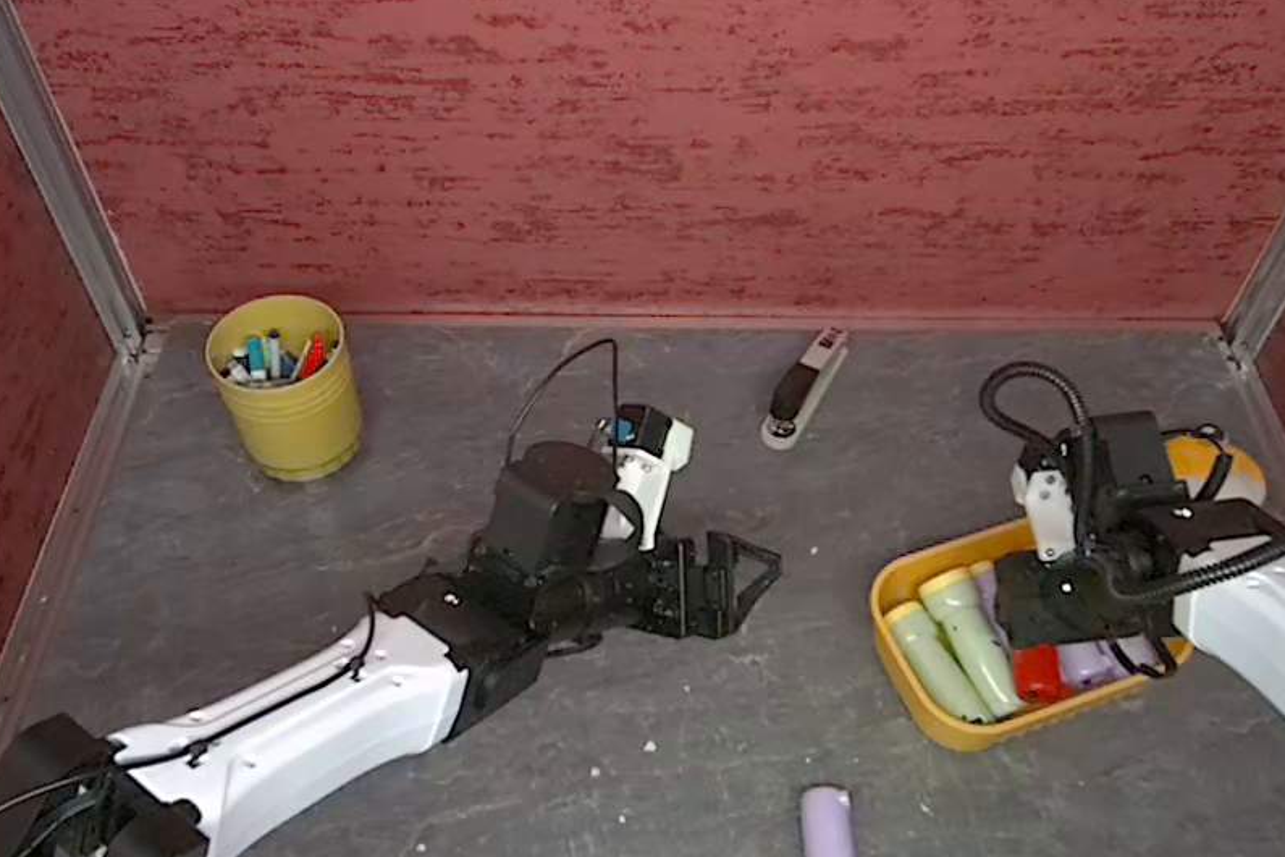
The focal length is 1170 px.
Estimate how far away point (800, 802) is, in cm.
89.1
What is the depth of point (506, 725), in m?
0.947
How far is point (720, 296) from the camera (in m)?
1.241
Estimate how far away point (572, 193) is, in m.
1.132
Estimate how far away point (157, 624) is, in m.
1.009
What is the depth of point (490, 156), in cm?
109.6
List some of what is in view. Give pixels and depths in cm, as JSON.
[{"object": "yellow pen cup", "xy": [286, 361], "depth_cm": 106.7}, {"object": "black beige stapler", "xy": [794, 401], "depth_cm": 112.0}]
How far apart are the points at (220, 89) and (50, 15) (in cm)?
14.4
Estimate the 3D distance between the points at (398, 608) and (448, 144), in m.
0.588
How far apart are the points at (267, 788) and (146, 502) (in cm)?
66.8
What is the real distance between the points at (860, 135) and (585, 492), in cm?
57.0
